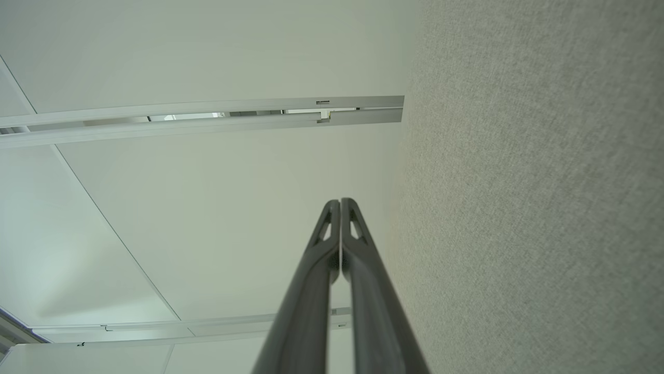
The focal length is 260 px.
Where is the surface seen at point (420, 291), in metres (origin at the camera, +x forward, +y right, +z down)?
(0.335, 0.116, 0.138)

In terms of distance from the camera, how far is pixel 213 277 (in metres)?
1.078

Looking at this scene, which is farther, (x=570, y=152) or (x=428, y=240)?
(x=428, y=240)

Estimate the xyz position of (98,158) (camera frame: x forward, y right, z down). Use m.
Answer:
(0.730, -0.688, -0.082)

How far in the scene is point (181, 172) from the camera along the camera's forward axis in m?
0.793

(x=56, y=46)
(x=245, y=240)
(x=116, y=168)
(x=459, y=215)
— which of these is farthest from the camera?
(x=245, y=240)

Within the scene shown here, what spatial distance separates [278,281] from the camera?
1130 mm

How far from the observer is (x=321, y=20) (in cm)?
58.4

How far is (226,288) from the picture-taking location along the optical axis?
1.135 meters

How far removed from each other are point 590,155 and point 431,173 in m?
0.167

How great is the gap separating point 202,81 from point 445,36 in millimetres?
608

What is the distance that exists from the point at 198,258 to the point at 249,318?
1.556 feet

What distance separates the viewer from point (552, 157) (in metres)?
0.139

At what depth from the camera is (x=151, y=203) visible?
0.854 meters

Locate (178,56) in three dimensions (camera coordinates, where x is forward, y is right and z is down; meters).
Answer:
(0.610, -0.373, -0.314)

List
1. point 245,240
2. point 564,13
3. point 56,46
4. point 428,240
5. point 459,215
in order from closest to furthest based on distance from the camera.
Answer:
point 564,13, point 459,215, point 428,240, point 56,46, point 245,240

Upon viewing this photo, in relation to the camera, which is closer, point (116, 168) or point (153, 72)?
point (153, 72)

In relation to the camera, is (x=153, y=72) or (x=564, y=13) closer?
(x=564, y=13)

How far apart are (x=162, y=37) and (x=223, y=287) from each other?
97.0cm

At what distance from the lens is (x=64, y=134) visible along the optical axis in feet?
2.216

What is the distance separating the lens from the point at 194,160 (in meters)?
0.773

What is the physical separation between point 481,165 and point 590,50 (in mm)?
97

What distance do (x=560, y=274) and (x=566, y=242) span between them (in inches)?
0.76
